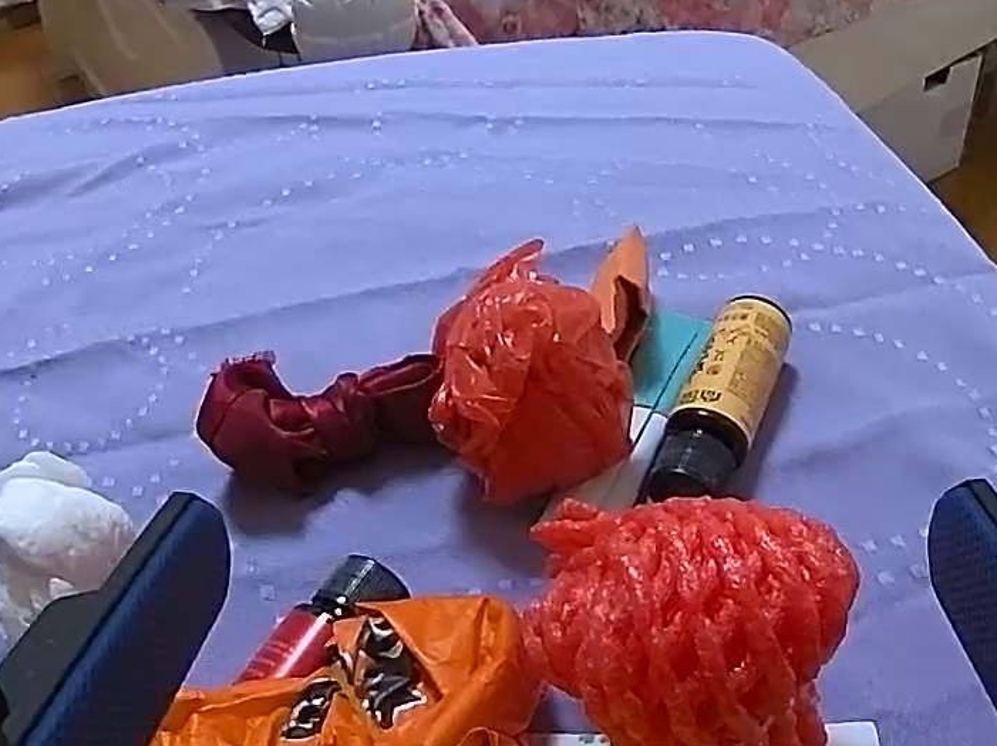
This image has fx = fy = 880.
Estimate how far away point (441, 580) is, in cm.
20.1
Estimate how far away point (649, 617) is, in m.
0.12
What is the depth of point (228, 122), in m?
0.39
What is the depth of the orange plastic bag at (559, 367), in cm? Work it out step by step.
True span ≈ 4.5 cm
Endpoints: (441, 367), (627, 367)
Apparent span = 627 − 441 = 186 px
Depth = focal length × true span / apparent span = 880 × 4.5 / 186 = 21.3 cm
